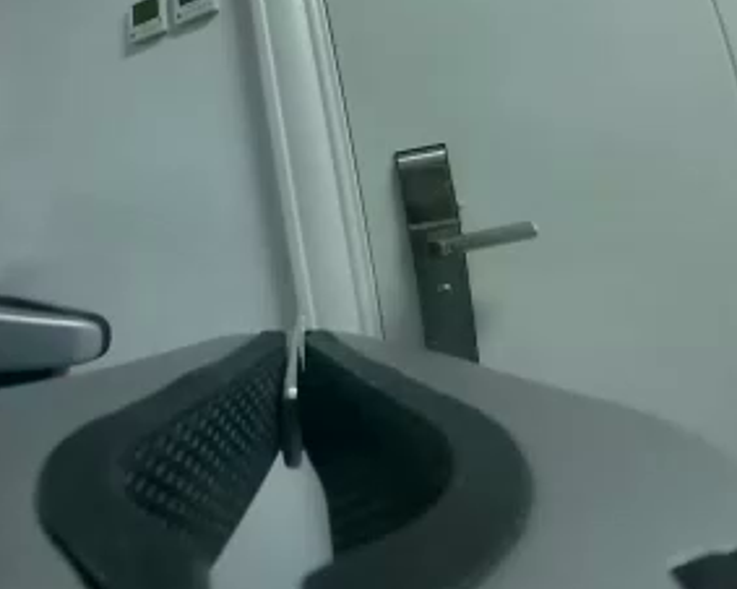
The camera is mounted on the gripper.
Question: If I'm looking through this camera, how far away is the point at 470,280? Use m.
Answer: 0.556

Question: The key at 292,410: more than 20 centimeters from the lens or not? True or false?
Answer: false

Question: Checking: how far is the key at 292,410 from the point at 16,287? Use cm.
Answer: 108.4

